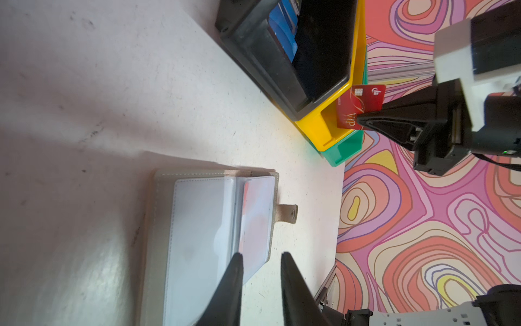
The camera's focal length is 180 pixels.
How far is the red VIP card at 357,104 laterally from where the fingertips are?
Close to 5.1 inches to the right.
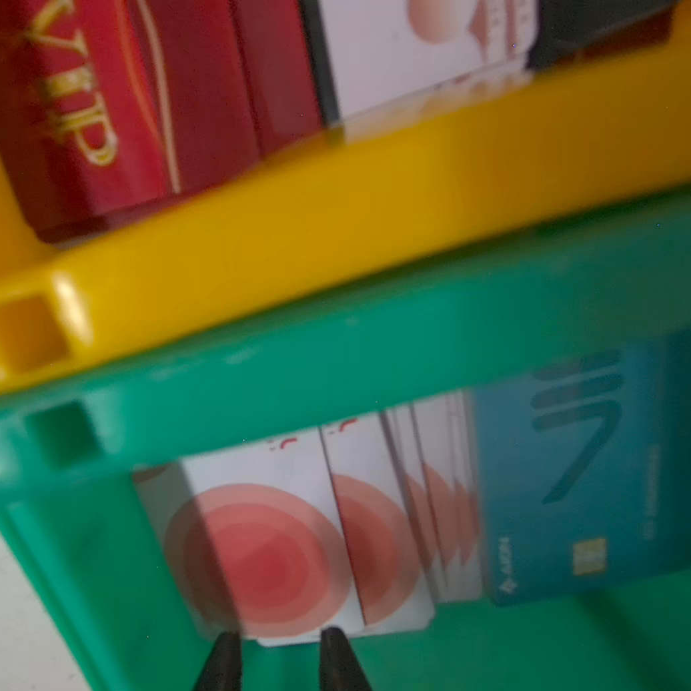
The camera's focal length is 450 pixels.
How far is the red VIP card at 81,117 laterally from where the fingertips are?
Close to 1.6 inches to the left.
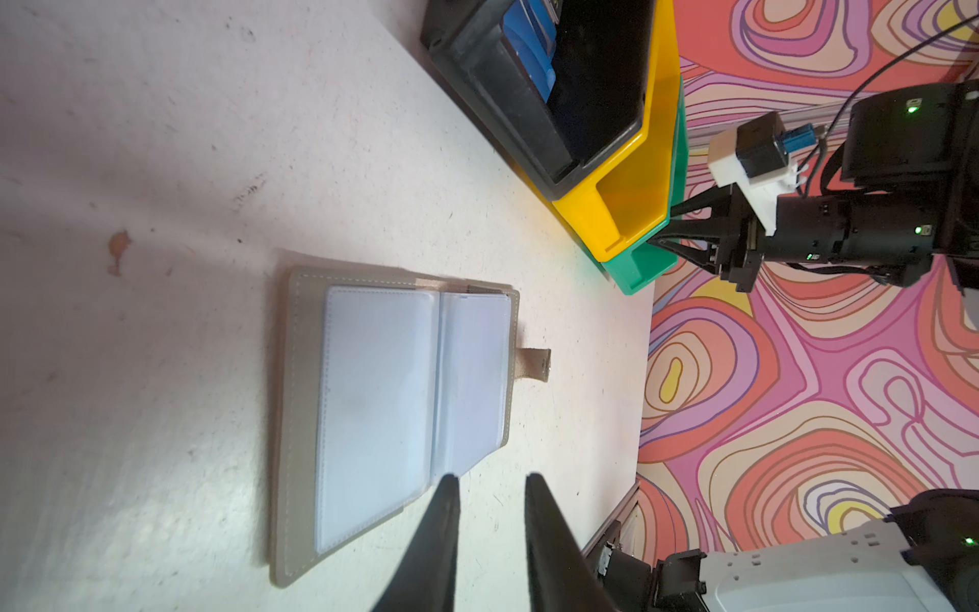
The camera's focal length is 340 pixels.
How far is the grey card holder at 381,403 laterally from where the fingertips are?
Close to 1.8 inches to the left.
